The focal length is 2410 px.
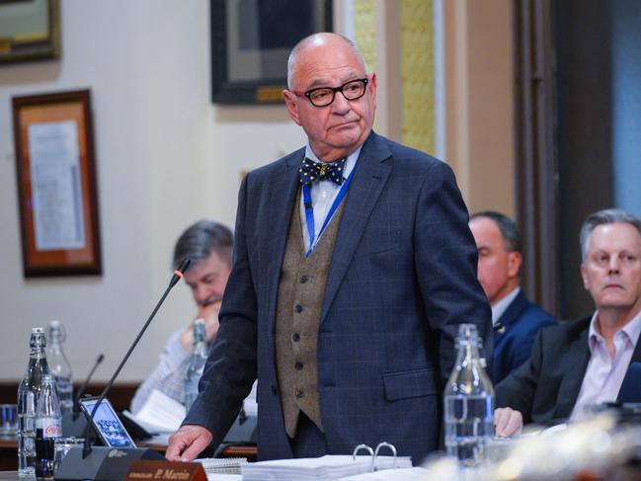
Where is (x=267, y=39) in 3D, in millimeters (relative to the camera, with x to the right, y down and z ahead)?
(-263, -993, 11865)

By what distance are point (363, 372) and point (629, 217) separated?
294cm

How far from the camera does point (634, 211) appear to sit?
10.0 meters

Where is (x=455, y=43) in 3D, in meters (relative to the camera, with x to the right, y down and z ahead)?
(0.60, -0.87, 10.60)

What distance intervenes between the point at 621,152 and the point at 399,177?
4.80 m

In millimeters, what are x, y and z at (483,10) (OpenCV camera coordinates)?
(716, -1012, 10586)

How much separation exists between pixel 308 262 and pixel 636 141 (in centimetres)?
482

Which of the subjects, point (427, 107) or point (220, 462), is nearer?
point (220, 462)

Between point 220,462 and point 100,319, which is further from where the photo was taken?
point 100,319

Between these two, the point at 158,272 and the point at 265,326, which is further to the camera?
the point at 158,272

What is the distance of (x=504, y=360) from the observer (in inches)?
351

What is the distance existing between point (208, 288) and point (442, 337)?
481 centimetres

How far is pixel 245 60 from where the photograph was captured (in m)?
11.9

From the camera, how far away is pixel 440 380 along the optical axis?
5.28 metres

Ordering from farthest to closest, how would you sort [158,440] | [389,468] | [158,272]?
[158,272]
[158,440]
[389,468]

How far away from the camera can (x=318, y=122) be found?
5516mm

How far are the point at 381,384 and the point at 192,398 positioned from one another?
364 cm

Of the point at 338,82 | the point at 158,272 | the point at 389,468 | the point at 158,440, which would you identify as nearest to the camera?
the point at 389,468

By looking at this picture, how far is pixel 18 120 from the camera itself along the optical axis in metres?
12.5

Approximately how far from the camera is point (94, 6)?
12088 millimetres

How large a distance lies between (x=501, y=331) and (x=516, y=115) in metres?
1.78

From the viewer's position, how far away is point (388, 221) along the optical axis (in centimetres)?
537

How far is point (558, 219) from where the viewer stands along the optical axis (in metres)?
10.5
